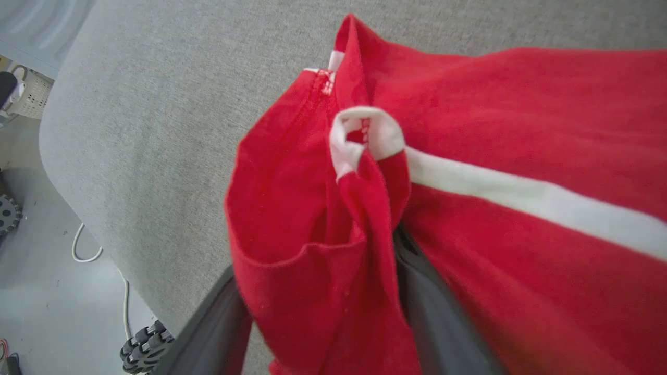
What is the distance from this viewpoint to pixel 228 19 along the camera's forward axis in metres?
0.187

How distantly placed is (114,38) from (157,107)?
0.409 feet

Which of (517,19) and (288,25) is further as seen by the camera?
(288,25)

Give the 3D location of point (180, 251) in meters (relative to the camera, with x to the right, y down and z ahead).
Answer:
(-0.100, 0.043, 0.166)

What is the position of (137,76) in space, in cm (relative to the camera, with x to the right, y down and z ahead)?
(-16.6, -9.3, 21.2)

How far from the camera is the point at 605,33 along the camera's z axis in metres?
0.098

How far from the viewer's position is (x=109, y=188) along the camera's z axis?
8.19 inches

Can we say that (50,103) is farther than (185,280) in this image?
Yes

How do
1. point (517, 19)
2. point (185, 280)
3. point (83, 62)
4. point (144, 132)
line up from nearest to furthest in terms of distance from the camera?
point (517, 19), point (185, 280), point (144, 132), point (83, 62)

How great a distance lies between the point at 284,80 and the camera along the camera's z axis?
0.500 feet

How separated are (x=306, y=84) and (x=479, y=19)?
0.285ft

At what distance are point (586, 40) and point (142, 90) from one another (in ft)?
0.928

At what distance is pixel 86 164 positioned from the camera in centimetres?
22.7

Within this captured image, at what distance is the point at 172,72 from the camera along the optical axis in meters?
0.196

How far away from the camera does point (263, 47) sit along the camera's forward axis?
16.7 cm

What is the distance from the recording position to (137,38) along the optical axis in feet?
0.734

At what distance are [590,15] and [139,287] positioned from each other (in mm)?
297

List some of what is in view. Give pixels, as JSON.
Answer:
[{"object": "red garment", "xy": [521, 129]}]
